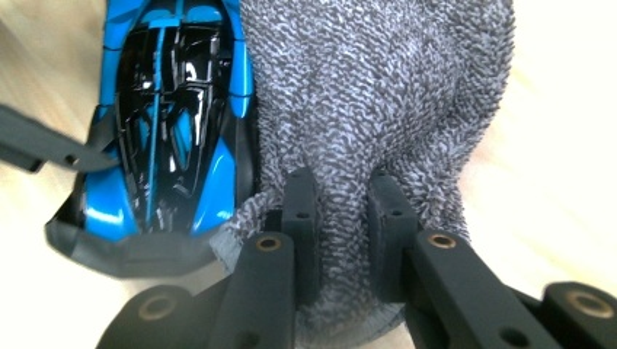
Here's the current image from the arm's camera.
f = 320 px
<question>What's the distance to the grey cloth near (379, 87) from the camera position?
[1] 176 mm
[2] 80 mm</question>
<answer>2</answer>
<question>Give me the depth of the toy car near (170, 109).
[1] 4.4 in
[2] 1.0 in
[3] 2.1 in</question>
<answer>1</answer>
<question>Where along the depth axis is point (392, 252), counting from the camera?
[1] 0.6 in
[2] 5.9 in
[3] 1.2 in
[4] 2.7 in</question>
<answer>4</answer>
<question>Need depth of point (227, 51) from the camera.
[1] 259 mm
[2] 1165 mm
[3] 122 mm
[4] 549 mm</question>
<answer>3</answer>
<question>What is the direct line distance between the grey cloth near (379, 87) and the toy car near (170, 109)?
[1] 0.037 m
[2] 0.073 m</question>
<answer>2</answer>
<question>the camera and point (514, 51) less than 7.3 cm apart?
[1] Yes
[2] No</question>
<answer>2</answer>
